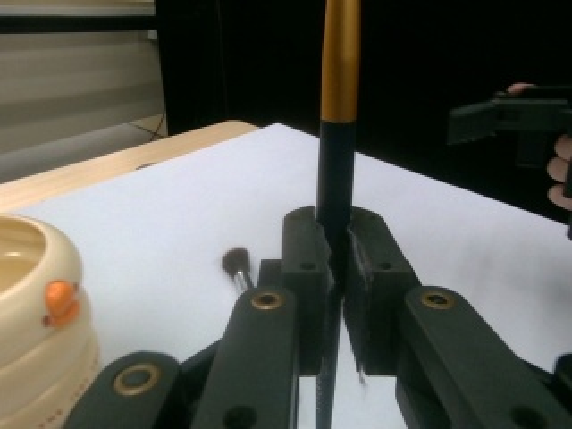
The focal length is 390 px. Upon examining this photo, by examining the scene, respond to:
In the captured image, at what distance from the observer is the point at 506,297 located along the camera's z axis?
35.2 cm

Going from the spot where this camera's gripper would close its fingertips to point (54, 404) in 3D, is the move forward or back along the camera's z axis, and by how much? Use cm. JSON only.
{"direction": "forward", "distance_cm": 8.9}

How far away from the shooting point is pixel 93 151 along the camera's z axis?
1.769 m

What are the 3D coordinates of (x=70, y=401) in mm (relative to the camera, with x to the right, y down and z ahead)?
(-116, 101, 210)

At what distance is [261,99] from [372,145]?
492mm

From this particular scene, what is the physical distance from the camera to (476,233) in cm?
44.2

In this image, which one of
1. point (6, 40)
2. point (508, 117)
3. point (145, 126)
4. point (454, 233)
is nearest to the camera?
point (508, 117)

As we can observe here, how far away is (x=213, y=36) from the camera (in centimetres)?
140.0

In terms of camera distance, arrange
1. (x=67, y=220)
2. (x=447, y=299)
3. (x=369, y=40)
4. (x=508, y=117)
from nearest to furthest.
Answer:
(x=447, y=299) < (x=508, y=117) < (x=67, y=220) < (x=369, y=40)

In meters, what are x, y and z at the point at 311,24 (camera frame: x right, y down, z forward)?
(0.079, -0.578, 1.172)

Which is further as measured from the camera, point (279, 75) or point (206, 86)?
point (206, 86)

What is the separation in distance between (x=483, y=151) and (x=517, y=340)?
74.6 centimetres

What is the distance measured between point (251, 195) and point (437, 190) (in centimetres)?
25.6

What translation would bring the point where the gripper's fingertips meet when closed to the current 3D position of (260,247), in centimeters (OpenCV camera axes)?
(-3.7, 2.5, 26.5)

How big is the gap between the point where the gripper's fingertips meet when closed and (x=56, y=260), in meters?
0.149

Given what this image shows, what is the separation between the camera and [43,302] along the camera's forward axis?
6.93 inches

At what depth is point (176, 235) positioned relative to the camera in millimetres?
382

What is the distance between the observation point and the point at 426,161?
3.439ft

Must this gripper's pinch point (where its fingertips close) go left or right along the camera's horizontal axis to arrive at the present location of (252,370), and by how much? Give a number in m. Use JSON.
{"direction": "left", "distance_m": 0.017}

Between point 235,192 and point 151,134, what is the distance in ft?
5.708

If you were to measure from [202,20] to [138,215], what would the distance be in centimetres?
116.9

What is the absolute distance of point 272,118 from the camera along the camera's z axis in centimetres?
142.1

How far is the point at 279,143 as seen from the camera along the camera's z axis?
612mm

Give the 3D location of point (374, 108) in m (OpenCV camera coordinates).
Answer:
(0.252, -0.303, 1.099)

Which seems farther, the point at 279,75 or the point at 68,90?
the point at 68,90

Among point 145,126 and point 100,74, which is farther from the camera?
point 145,126

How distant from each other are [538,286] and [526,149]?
0.169m
